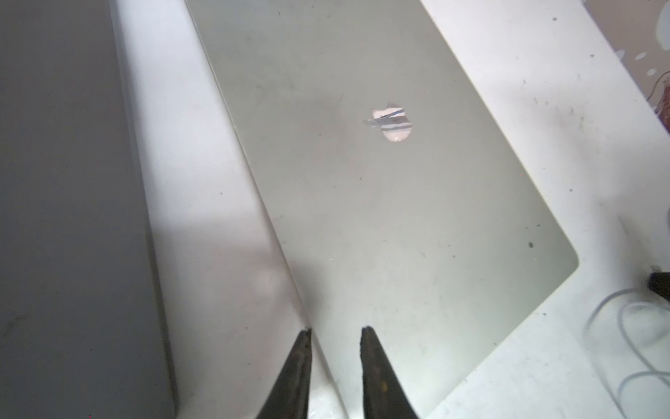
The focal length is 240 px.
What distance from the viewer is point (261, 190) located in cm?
13.2

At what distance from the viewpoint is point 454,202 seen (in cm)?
16.9

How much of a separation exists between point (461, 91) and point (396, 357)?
204 mm

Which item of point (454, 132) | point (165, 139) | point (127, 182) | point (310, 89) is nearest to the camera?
point (127, 182)

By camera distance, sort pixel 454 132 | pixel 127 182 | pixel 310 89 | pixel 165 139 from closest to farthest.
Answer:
pixel 127 182
pixel 165 139
pixel 310 89
pixel 454 132

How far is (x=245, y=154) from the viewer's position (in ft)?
0.443

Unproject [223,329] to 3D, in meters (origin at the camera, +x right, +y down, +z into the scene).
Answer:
(-0.055, 0.055, 0.119)

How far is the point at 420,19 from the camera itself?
0.221 m

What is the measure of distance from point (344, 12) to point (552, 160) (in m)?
0.240

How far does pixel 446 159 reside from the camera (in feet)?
0.585

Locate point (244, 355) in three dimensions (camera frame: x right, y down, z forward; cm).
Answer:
(-4.5, 6.7, 11.8)

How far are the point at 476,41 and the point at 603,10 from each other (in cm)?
39.4

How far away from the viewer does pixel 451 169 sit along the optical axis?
176 millimetres

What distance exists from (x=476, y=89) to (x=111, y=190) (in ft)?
0.970

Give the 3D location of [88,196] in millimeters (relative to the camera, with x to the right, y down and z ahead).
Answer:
(-114, -6, 109)

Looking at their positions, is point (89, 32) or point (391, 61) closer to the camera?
point (89, 32)

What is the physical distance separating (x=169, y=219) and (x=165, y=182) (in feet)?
0.066

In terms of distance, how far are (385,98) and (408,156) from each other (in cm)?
4.7

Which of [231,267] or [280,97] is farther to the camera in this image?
[280,97]

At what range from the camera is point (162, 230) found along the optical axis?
12.3 centimetres

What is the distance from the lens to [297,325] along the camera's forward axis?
5.08 inches

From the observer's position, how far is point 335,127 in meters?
0.158

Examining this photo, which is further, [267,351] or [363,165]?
[363,165]
